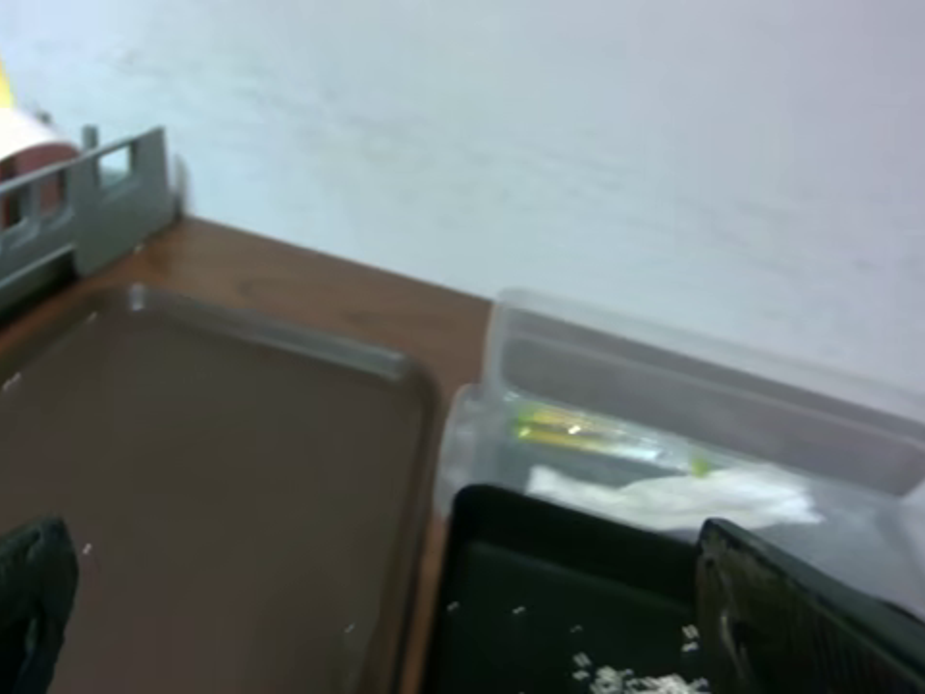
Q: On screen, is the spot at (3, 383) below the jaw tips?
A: no
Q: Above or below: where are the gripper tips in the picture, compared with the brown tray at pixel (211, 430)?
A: below
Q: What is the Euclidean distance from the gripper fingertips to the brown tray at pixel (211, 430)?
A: 13.2 inches
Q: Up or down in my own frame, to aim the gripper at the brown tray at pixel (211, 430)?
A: down
